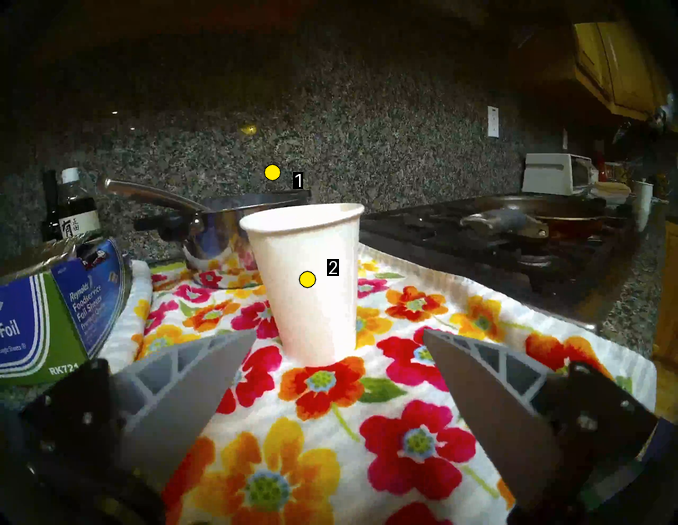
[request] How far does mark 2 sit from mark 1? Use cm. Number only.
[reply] 48.4
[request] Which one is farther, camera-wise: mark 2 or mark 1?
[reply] mark 1
